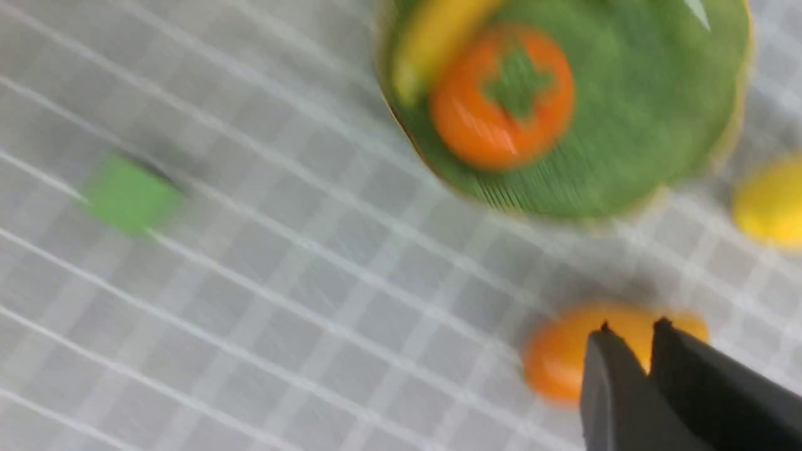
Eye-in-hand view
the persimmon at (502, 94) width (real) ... 7.9 cm
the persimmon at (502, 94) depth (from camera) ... 30.1 cm
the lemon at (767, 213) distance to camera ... 35.8 cm
